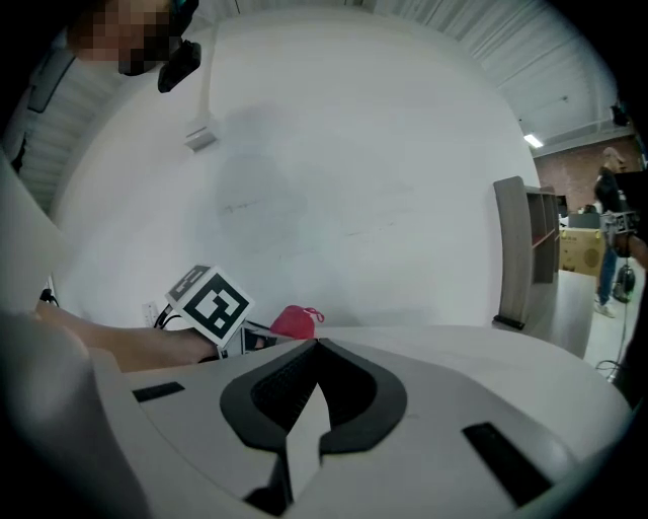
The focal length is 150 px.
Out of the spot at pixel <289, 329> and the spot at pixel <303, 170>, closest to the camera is the spot at pixel <289, 329>.
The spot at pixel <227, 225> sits 33.5 centimetres from the camera.
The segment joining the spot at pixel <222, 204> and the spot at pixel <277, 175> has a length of 15.6 centimetres.
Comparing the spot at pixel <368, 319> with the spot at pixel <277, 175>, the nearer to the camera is the spot at pixel <277, 175>.
